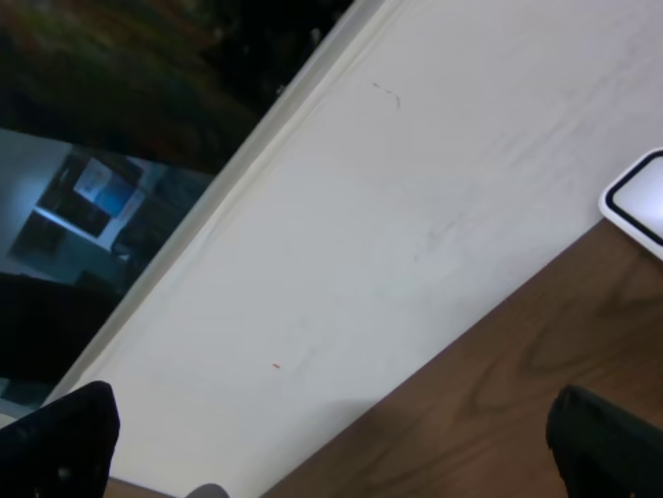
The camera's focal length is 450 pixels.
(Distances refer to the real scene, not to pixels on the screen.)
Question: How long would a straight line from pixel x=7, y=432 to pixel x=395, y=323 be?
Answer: Measured point to point, pixel x=7, y=432 and pixel x=395, y=323 are 20.5 in apart.

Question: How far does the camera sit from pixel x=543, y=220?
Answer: Measured from the camera, pixel x=543, y=220 is 20.2 in away.

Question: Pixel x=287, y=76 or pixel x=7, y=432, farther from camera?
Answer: Comparing how far pixel x=287, y=76 and pixel x=7, y=432 are from the camera, the farther is pixel x=287, y=76.

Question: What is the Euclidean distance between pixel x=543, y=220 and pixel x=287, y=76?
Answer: The Euclidean distance from pixel x=543, y=220 to pixel x=287, y=76 measures 12.8 in.

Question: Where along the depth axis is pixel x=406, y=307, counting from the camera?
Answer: From the viewpoint of this photo, pixel x=406, y=307 is 22.1 in away.

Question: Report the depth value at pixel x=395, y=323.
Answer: Pixel x=395, y=323 appears at a camera distance of 22.5 in.

